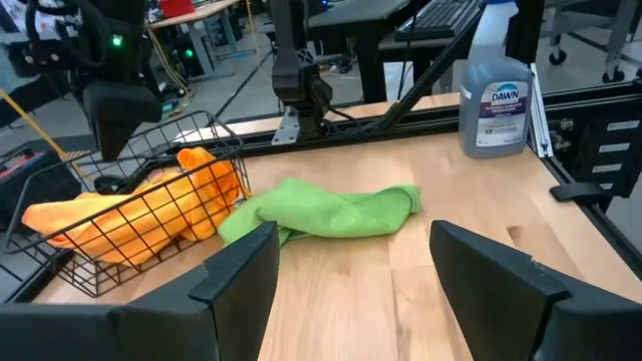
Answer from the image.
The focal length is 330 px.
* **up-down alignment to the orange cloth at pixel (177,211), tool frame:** down: 5.0 inches
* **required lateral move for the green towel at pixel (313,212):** left
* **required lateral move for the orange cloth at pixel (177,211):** left
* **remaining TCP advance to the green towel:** 11.7 inches
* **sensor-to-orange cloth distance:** 17.1 inches
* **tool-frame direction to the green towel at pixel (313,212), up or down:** down
